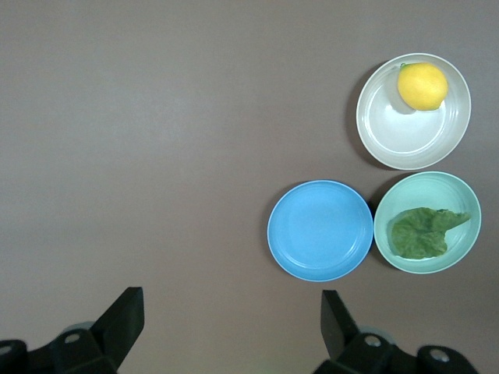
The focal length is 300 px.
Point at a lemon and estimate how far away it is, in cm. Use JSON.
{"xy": [423, 86], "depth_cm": 47.4}
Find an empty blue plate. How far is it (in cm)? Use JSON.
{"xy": [320, 231], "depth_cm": 57.9}
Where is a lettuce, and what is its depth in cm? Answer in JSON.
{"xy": [422, 232], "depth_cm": 57.2}
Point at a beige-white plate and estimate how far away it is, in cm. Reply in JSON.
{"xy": [398, 136], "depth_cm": 54.5}
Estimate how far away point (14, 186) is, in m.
0.584
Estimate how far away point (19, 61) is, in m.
0.543
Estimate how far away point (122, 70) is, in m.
0.542
